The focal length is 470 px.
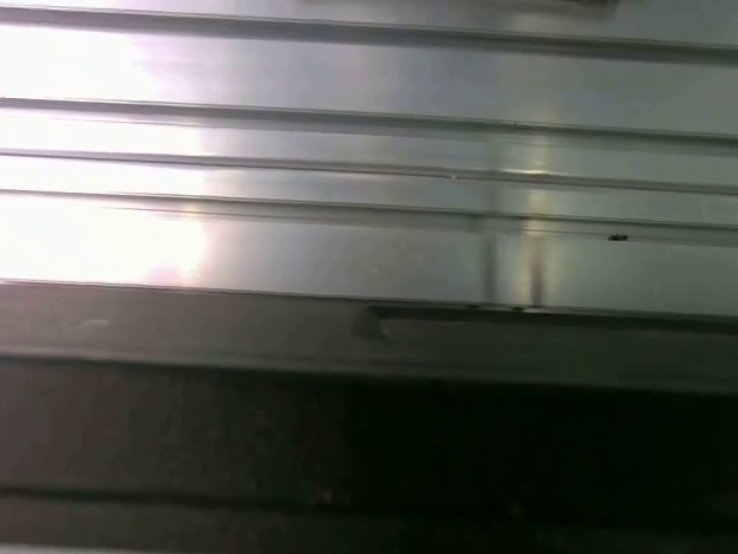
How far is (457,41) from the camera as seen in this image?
20.5 centimetres

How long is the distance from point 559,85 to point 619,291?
0.317 ft

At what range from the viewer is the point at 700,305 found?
21.6 centimetres

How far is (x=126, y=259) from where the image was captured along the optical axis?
0.679 feet

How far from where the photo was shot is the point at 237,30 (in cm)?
20.4

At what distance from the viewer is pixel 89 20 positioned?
20.3 cm

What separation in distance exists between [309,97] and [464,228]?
0.090 m

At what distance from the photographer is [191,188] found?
0.206 meters

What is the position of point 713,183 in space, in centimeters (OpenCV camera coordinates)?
(15.6, -4.2, 21.0)

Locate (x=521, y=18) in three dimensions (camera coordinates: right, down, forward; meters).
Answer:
(0.067, -0.113, 0.204)

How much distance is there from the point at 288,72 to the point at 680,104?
174 mm

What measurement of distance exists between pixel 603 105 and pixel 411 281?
11.5 cm

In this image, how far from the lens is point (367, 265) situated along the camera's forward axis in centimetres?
21.3

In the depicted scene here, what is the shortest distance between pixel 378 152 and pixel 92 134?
0.127m

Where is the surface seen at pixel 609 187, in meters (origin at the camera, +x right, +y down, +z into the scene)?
(0.108, -0.040, 0.210)

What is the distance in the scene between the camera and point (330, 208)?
0.689 feet

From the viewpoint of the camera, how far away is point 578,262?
0.214 meters

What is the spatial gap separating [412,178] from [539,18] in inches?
3.50
